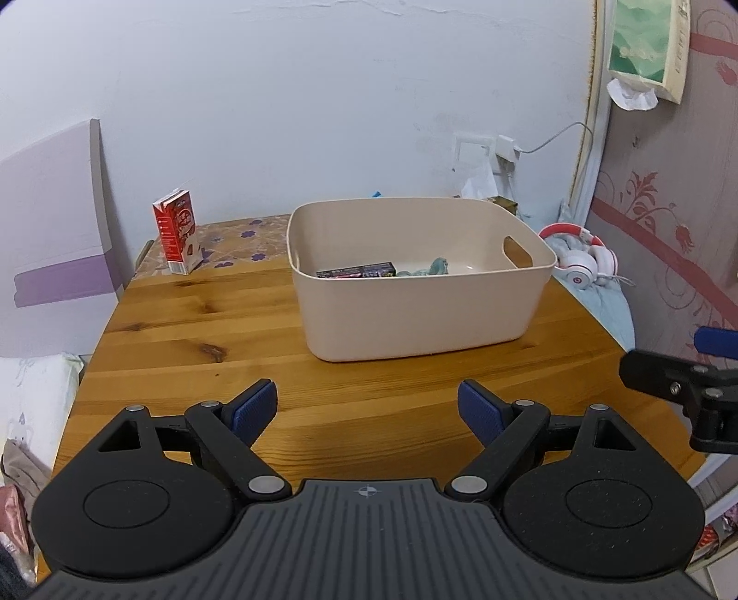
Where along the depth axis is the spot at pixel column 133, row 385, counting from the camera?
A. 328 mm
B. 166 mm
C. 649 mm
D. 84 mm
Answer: A
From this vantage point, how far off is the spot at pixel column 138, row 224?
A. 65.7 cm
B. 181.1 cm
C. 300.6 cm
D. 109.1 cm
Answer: A
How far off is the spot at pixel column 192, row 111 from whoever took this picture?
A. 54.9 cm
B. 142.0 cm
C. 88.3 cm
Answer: A
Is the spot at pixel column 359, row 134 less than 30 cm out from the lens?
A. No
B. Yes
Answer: A
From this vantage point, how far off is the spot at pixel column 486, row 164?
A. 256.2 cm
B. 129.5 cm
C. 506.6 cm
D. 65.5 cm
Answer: D
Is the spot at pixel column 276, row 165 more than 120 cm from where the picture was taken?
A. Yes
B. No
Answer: B
